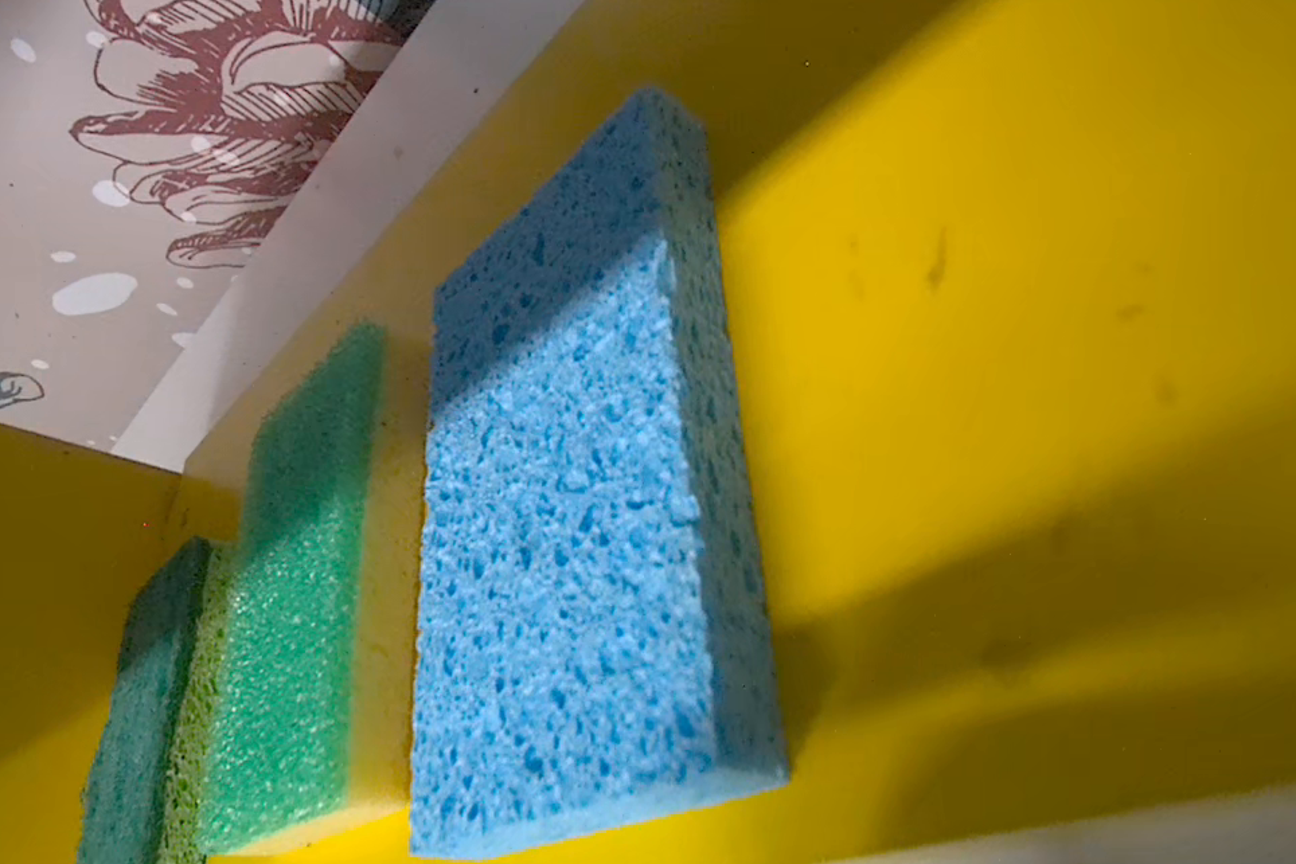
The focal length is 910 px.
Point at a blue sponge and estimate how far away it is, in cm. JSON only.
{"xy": [598, 708], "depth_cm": 13.4}
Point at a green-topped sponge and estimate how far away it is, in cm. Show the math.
Pixel: (311, 724)
Opposite edges: (297, 845), (362, 325)
Apparent span = √((362 − 297)² + (845 − 325)²) = 524 px
Real span ≈ 11.9 cm
Depth = focal length × real span ÷ apparent span = 910 × 11.9 ÷ 524 = 20.7 cm
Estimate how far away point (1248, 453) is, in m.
0.09
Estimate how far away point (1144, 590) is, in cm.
9.8
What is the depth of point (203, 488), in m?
0.37
